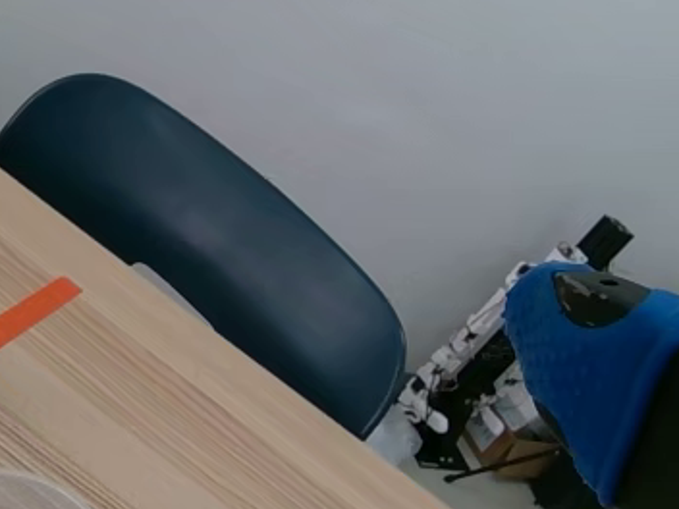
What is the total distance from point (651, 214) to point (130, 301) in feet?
5.599

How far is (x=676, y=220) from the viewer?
6.739 ft

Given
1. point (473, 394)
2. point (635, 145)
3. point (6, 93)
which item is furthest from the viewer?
point (473, 394)

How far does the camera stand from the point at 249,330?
0.681 metres

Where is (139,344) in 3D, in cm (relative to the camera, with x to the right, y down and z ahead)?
(-14.9, 6.7, 55.0)

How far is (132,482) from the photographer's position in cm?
44.9

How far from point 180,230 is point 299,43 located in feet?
2.300

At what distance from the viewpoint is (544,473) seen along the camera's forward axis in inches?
88.50

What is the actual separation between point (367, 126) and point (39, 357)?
1061 mm

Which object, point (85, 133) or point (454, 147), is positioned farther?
point (454, 147)

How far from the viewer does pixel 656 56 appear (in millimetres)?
1634

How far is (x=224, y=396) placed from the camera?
1.841 ft

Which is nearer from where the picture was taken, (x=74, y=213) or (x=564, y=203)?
(x=74, y=213)

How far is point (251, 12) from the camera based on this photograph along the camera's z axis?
123.2cm

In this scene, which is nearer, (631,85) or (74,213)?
(74,213)

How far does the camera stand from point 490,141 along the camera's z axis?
1.607 metres

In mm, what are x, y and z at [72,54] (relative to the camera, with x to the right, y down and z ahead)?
(-421, -315, 1160)

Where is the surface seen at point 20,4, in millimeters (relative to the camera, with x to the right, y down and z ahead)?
(-471, -370, 1080)

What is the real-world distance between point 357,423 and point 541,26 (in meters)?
1.076

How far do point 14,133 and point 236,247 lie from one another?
236 millimetres

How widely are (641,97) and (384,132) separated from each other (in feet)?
2.002

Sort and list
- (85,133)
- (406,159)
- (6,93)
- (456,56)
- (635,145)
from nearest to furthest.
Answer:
(85,133) → (6,93) → (456,56) → (406,159) → (635,145)

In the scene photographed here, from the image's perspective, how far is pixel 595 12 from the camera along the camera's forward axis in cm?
149.5
